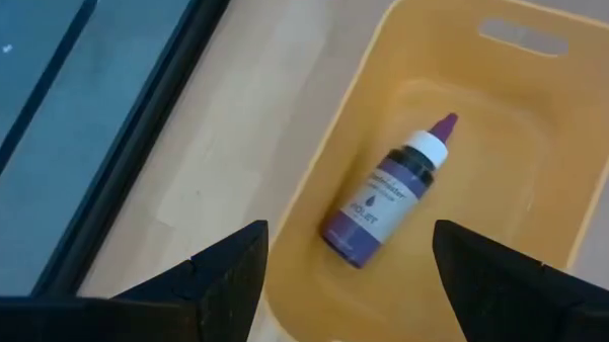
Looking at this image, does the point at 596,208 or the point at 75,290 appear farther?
the point at 75,290

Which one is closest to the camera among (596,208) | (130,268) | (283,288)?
(283,288)

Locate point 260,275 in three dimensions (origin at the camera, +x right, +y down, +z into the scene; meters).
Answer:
(-0.013, 0.031, 0.096)

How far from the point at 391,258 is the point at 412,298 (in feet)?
0.10

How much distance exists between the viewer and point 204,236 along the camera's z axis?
24.9 centimetres

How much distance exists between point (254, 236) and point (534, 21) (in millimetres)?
177

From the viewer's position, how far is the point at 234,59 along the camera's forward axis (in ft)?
0.92

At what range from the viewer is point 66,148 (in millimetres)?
1261

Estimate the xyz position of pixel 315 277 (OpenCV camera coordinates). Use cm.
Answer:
(0.8, 7.3, 22.1)

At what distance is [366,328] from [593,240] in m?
0.16

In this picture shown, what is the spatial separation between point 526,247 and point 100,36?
1614 millimetres

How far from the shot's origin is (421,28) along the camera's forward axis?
20.0cm

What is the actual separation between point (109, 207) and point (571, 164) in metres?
0.33

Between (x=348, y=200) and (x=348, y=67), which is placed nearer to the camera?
(x=348, y=200)

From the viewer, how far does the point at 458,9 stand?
0.18 m

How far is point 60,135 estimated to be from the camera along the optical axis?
4.199 ft

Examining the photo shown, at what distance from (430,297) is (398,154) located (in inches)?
3.82

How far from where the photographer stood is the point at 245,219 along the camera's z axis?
24.7 centimetres

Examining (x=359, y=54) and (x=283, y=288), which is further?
(x=359, y=54)

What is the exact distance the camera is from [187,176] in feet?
0.86

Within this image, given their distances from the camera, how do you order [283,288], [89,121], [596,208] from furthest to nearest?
[89,121] → [596,208] → [283,288]

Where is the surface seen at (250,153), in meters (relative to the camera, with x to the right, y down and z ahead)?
(-0.042, -0.014, 0.259)

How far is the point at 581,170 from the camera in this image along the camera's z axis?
0.648 feet
